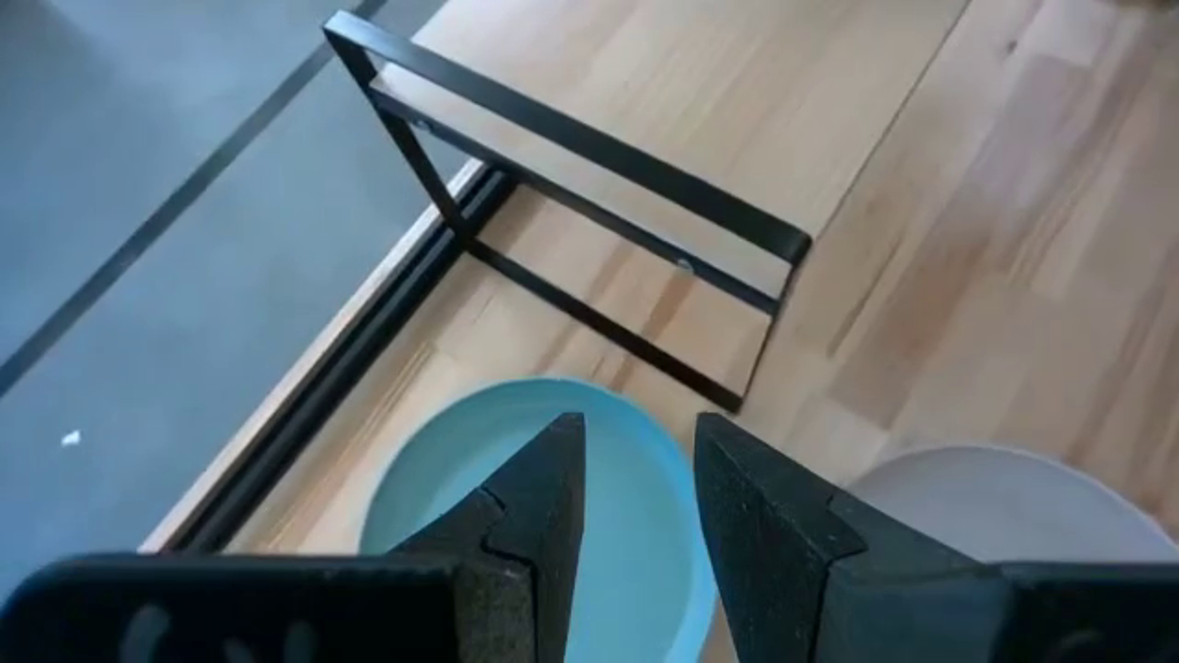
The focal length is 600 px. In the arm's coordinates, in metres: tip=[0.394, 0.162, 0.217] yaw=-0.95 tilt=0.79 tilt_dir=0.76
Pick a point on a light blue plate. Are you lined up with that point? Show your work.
Light blue plate: at (645, 595)
Going straight down, the gripper lands at: (675, 551)
Offset right in the image ≈ -0.017 m
Offset up in the image ≈ -0.021 m
Image right, in the arm's axes = (cos(yaw), sin(yaw)) = (cos(-0.95), sin(-0.95)) = (0.582, -0.813)
Image up, in the arm's axes = (-sin(yaw), cos(yaw)) = (0.813, 0.582)
Move = offset right · image right + offset up · image up = -0.017 · (0.582, -0.813) + (-0.021) · (0.813, 0.582) = (-0.027, 0.002) m
Target = tip + move = (0.394, 0.162) + (-0.027, 0.002) = (0.367, 0.164) m
Length of the move = √((-0.027)² + 0.002²) = 0.027 m
Lined up (within 0.02 m)? 0.027 ≥ 0.02, so no
